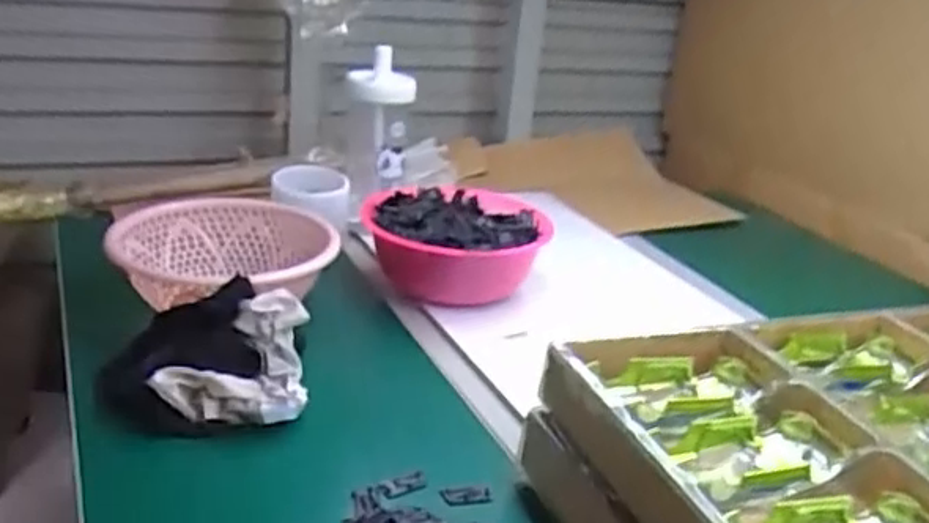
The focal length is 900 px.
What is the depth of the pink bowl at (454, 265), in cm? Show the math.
Edges: (362, 225), (553, 225)
Actual size ≈ 20.2 cm
Apparent size = 553 − 362 = 191 px
Depth = focal length × actual size ÷ apparent size = 900 × 20.2 ÷ 191 = 95.2 cm
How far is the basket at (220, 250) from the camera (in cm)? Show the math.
Edges: (109, 259), (341, 239)
Actual size ≈ 22.5 cm
Apparent size = √((341 − 109)² + (259 − 239)²) = 233 px
Depth = focal length × actual size ÷ apparent size = 900 × 22.5 ÷ 233 = 86.9 cm
